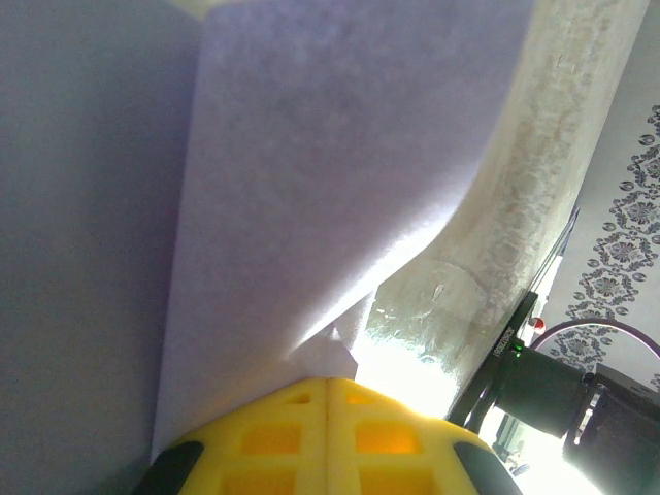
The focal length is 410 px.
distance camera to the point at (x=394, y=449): 7 centimeters
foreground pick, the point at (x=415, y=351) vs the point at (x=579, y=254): the point at (x=415, y=351)
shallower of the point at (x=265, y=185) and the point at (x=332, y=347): the point at (x=265, y=185)
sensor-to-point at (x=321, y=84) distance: 6 centimeters
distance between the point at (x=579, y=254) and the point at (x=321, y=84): 64 centimeters
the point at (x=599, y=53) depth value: 26 centimeters
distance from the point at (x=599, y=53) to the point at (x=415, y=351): 24 centimeters
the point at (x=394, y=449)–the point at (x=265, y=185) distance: 5 centimeters
